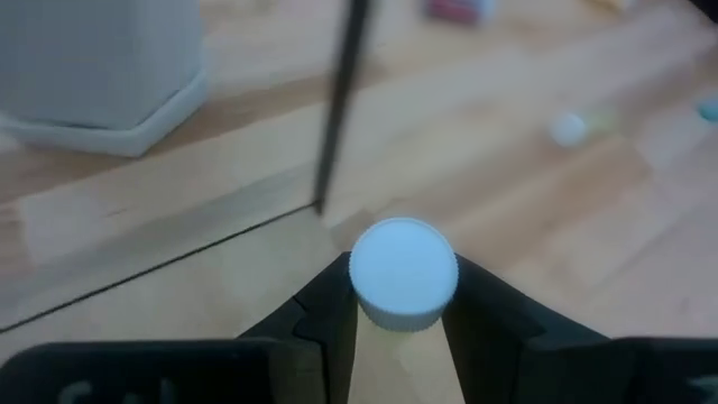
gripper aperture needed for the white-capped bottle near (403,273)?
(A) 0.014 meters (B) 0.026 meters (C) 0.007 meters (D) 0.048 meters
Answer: (B)
